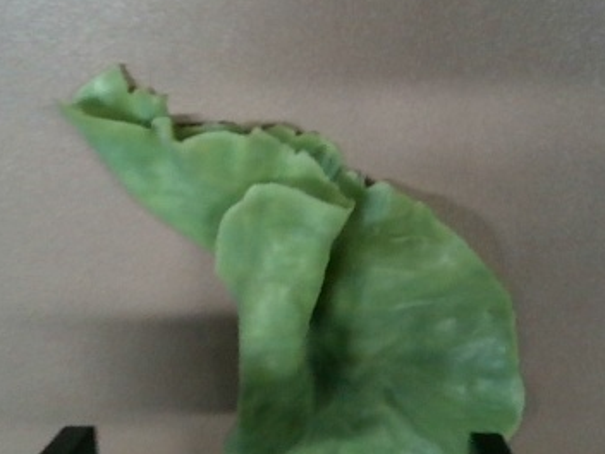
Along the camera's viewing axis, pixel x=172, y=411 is 192 millimetres out.
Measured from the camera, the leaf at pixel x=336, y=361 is 174 millimetres away.
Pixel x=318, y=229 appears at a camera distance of 149 millimetres.
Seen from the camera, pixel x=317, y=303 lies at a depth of 168 millimetres.
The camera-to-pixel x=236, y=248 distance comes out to 156 millimetres.
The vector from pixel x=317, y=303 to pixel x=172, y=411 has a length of 58 millimetres.
